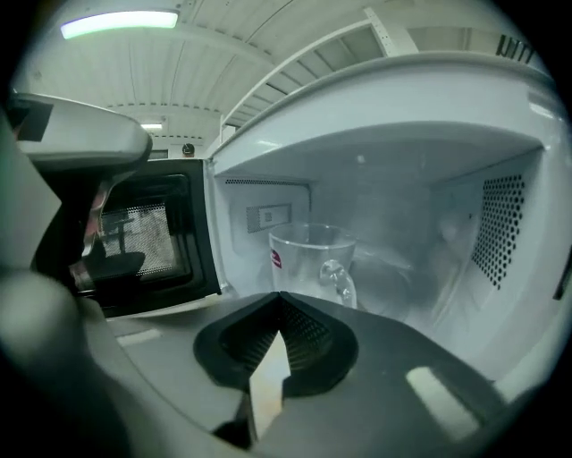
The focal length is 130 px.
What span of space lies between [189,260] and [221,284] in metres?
0.073

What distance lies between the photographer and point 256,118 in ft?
0.279

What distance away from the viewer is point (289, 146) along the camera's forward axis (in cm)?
7.5

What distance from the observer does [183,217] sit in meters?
0.175

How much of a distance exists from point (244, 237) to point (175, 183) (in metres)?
0.150

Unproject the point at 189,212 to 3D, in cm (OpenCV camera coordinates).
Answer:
(-14.2, -2.0, 17.7)

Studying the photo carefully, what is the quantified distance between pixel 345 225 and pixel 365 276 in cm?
13.6

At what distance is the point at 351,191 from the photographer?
0.284 meters

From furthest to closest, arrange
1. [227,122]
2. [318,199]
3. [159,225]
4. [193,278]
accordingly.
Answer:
[227,122]
[318,199]
[193,278]
[159,225]

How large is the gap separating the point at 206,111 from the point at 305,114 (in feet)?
12.610

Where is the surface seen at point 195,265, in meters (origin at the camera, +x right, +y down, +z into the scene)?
(-0.146, 0.064, 0.194)

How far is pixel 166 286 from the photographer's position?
16.7 centimetres

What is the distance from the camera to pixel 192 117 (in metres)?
2.255

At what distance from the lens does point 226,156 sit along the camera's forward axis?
0.136m

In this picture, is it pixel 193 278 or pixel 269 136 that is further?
pixel 193 278

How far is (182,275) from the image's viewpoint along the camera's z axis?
0.184 meters

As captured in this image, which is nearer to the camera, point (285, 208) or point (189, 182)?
point (189, 182)

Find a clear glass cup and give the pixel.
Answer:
[313,260]
